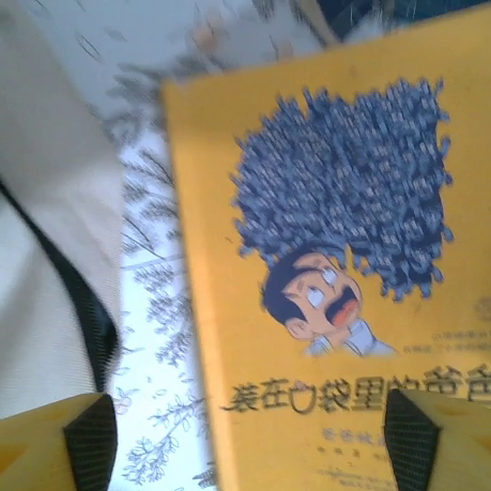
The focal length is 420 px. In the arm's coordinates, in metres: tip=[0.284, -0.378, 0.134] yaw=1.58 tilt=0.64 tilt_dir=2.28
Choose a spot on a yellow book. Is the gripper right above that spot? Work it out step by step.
Yellow book: at (357, 182)
Where the gripper would land: (126, 318)
Offset right in the image ~ 0.081 m
Offset up in the image ~ 0.059 m
Image right, in the arm's axes = (cos(yaw), sin(yaw)) = (cos(1.58), sin(1.58)) = (-0.009, 1.000)
Image up, in the arm's axes = (-sin(yaw), cos(yaw)) = (-1.000, -0.009)
Move = offset right * image right + offset up * image up = 0.081 * (-0.009, 1.000) + 0.059 * (-1.000, -0.009) = (-0.060, 0.080) m
Target = tip + move = (0.284, -0.378) + (-0.060, 0.080) = (0.224, -0.298) m
Length of the move = sqrt((-0.060)**2 + 0.080**2) = 0.100 m
Lined up (within 0.02 m)? 0.100 >= 0.02, so no
